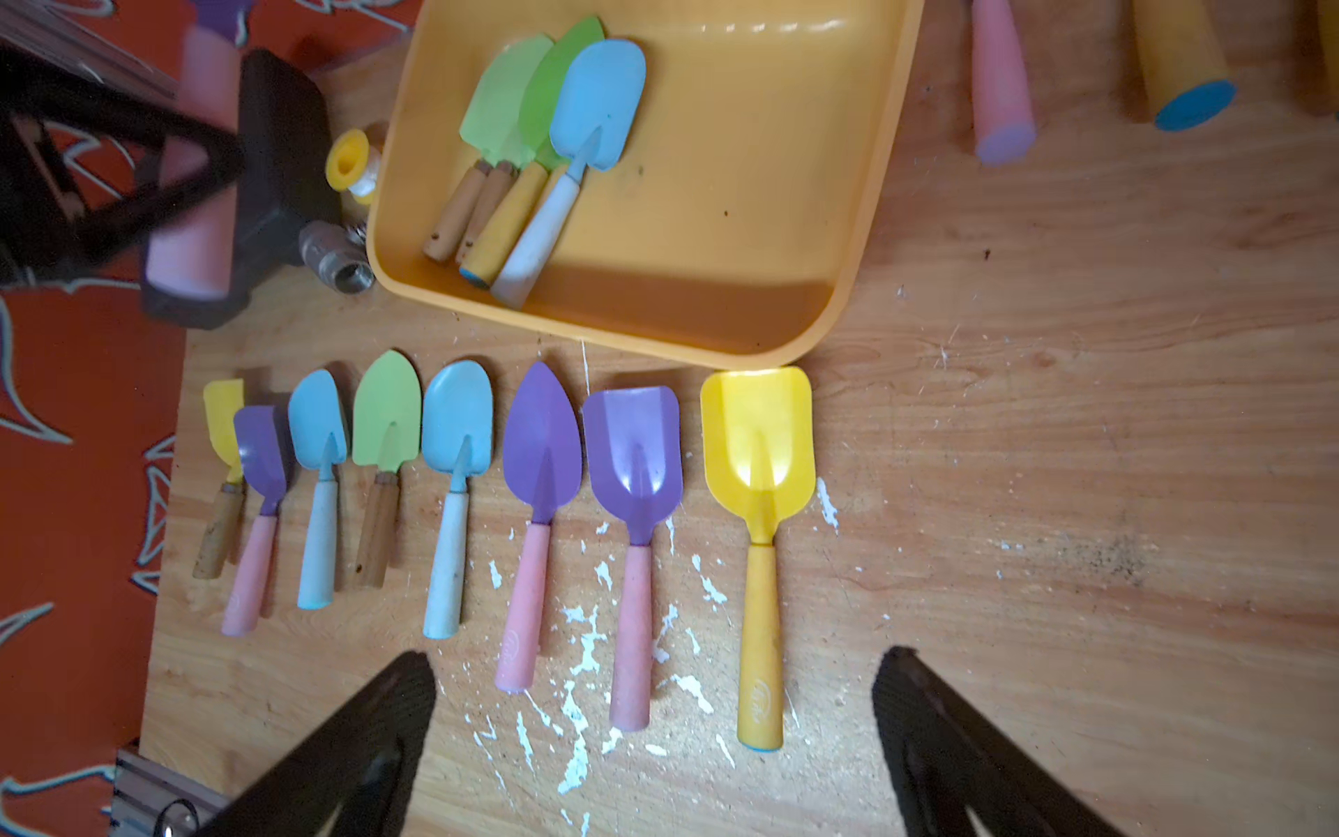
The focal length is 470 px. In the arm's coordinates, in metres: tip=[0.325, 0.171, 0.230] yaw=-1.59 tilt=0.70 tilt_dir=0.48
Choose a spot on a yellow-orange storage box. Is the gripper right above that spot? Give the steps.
Yellow-orange storage box: pixel (761, 182)
Spot straight below the gripper: (787, 544)
Gap right in the picture ≈ -0.010 m
Gap up in the picture ≈ 0.226 m
Picture right, in the arm's axes = (cos(yaw), sin(yaw)) = (cos(-1.59), sin(-1.59)) = (-0.019, -1.000)
Picture up, in the arm's axes = (-sin(yaw), cos(yaw)) = (1.000, -0.019)
Move = gap right × picture right + gap up × picture up = -0.010 × (-0.019, -1.000) + 0.226 × (1.000, -0.019) = (0.226, 0.006) m
Target = tip + move = (0.325, 0.171) + (0.226, 0.006) = (0.551, 0.177) m
Length of the move = √(0.226² + 0.006²) = 0.226 m
Lined up (within 0.02 m)? 0.226 ≥ 0.02, so no
